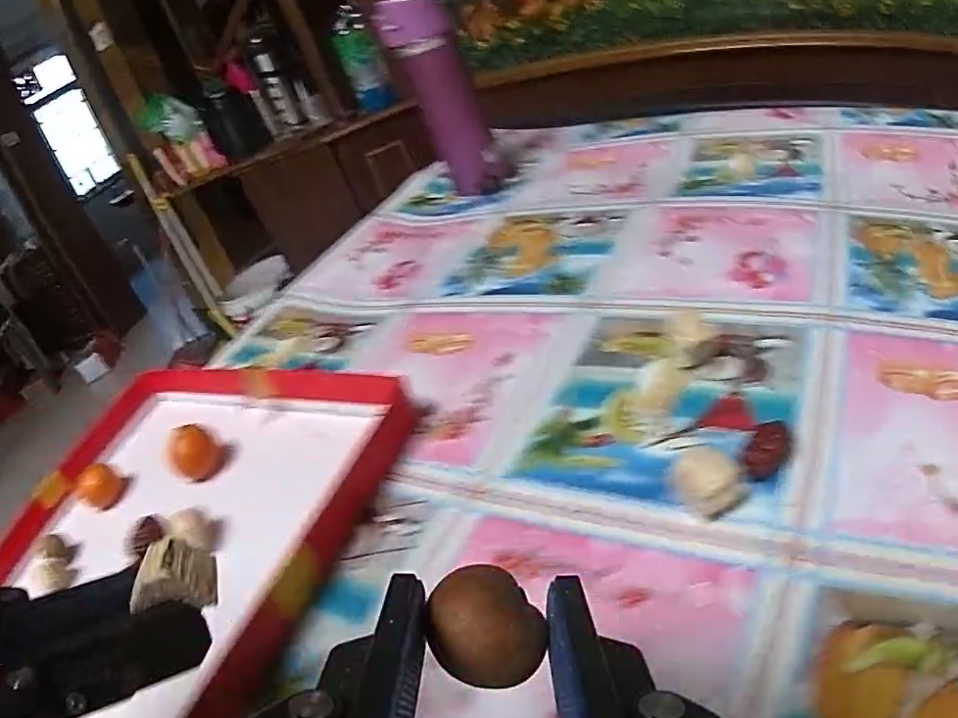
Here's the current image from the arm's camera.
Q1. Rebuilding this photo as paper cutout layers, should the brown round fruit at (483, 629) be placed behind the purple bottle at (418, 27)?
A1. no

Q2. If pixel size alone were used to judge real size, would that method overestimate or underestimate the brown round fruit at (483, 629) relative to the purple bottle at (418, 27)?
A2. overestimate

